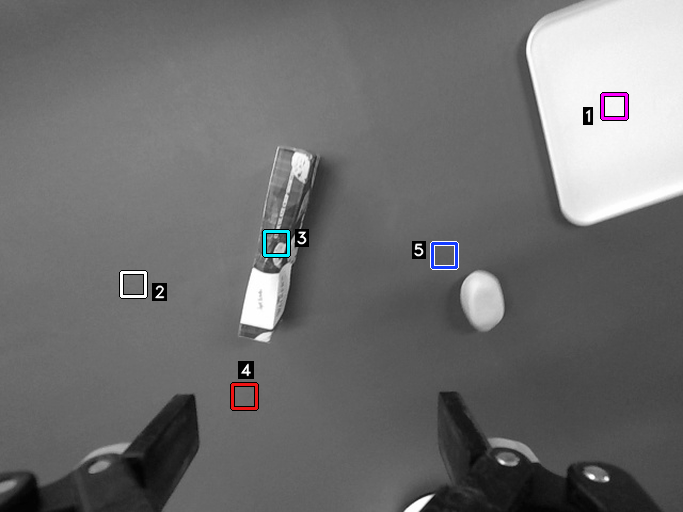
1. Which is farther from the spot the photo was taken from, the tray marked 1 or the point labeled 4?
The point labeled 4.
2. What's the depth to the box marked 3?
18.9 inches.
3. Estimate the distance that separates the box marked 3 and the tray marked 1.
18.4 inches.
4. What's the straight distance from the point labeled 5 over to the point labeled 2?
17.2 inches.
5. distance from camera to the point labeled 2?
22.8 inches.
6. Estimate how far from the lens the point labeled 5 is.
22.6 inches.
